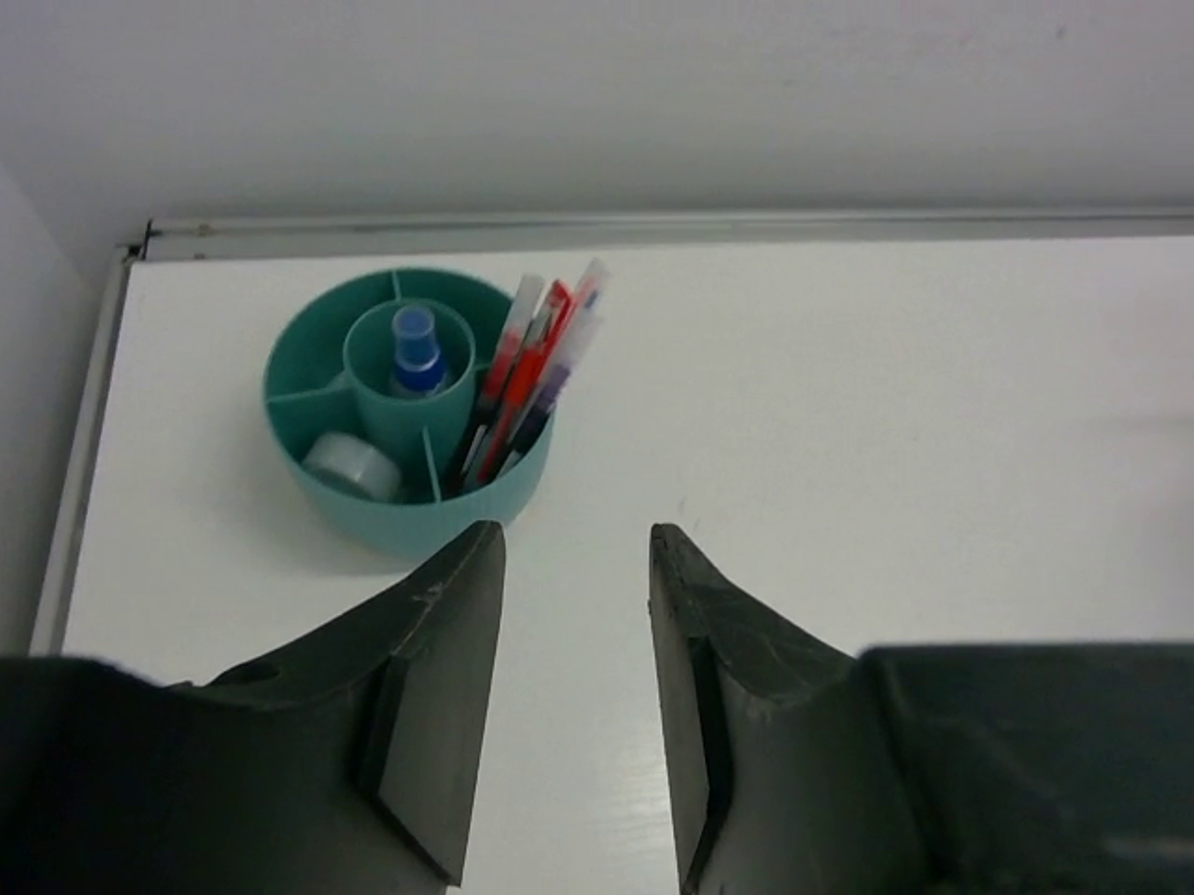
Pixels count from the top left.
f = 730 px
Q1. Is the breadth of the blue-capped white bottle seen at (420,373) smaller than 0.05 m?
1. No
2. Yes
A1. 2

Q2. If you measured straight from the blue-capped white bottle seen at (420,373) to the organiser seen at (329,358) with a ruler, what would you get?
1. 0.21 m
2. 0.40 m
3. 0.11 m
A2. 3

Q3. Depth estimate for the blue-capped white bottle seen at (420,373), please.
1. 0.46 m
2. 0.65 m
3. 0.33 m
4. 0.24 m
A3. 3

Q4. The organiser seen at (329,358) — depth?
1. 1.49 m
2. 0.97 m
3. 0.41 m
4. 0.63 m
A4. 3

